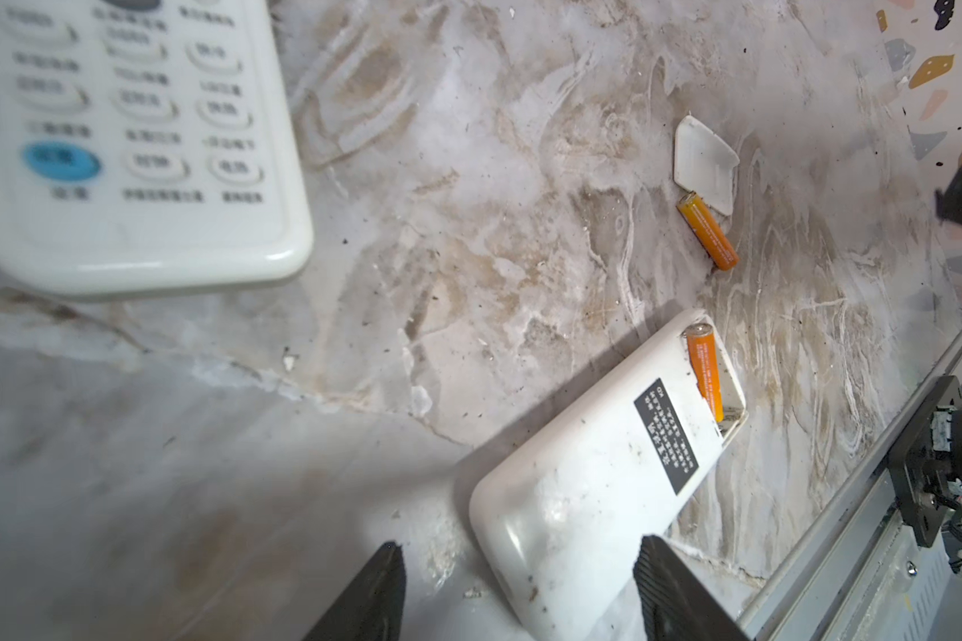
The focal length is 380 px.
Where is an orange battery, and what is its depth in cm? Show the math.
Pixel: (693, 207)
Edges: (685, 196), (733, 266)
Size in pixels = √((733 - 685)² + (266 - 196)²) = 85 px
True size ≈ 4.4 cm
Depth = focal length · true size / size in pixels = 380 · 4.4 / 85 = 19.7 cm
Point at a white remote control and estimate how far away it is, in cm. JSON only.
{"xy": [141, 181], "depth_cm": 7.2}
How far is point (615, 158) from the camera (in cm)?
17.8
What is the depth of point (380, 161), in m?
0.120
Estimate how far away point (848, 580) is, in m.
0.233
